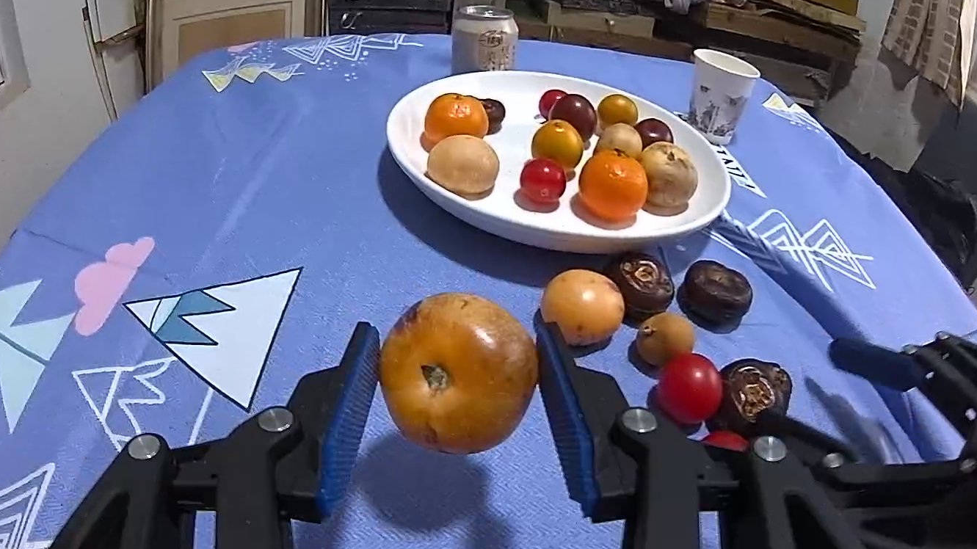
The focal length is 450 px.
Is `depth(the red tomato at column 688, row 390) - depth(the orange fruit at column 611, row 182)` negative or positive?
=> Negative
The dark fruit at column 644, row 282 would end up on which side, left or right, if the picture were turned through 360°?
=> Right
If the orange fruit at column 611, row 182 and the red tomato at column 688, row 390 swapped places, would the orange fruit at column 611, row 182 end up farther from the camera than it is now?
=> No
